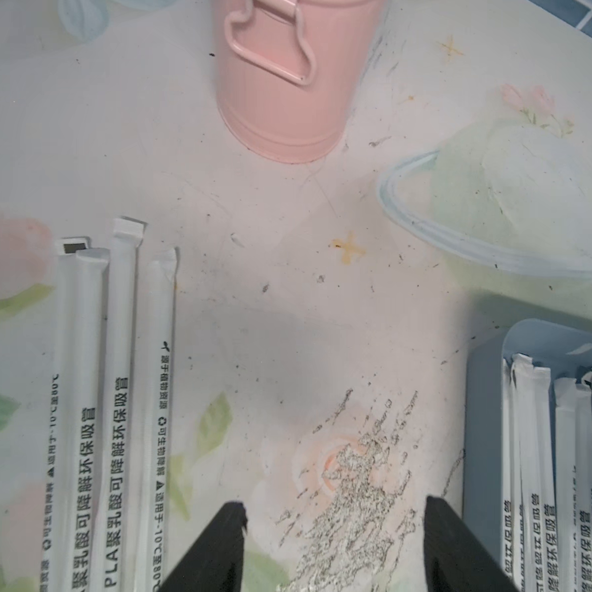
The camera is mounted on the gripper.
| the pink cup located at x=292, y=43 horizontal side vs hand | Left |
| TCP approach offset of the pink cup located at x=292, y=43 | 128 mm |
